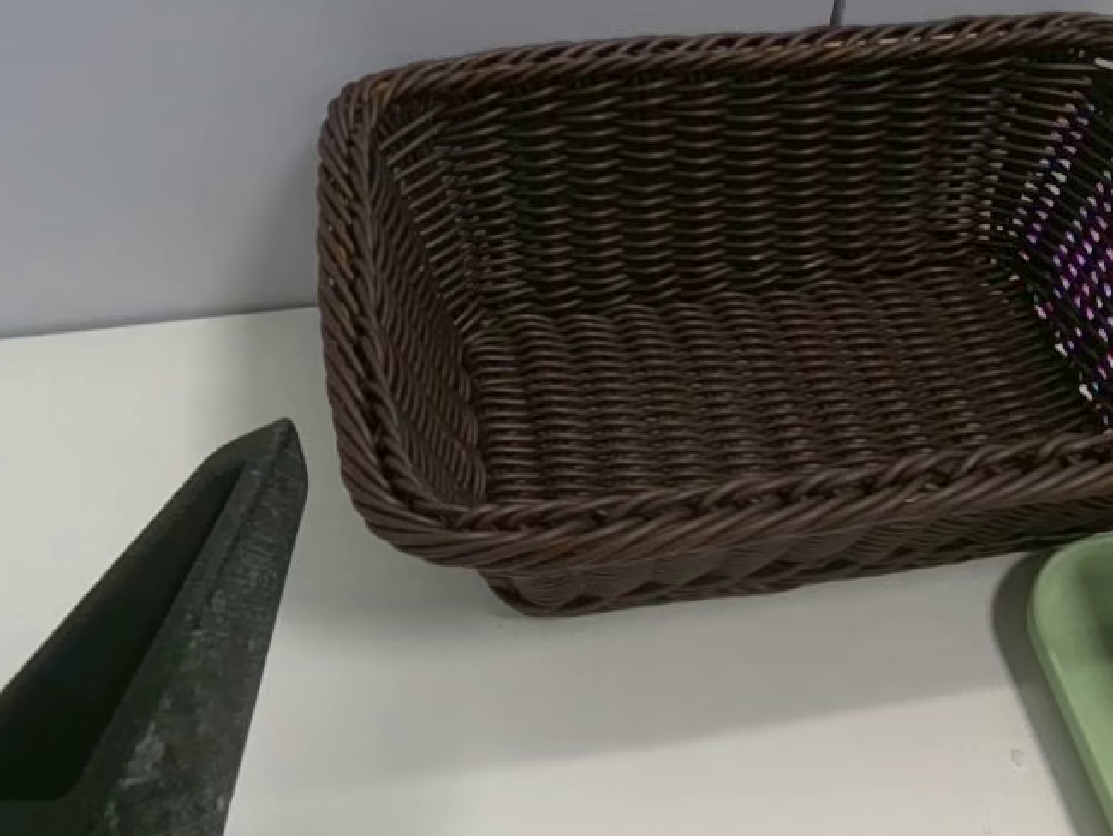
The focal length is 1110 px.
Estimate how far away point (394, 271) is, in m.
0.360
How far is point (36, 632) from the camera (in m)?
0.366
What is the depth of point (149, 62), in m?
0.363
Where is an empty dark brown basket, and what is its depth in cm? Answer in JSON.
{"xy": [798, 305], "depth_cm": 44.3}
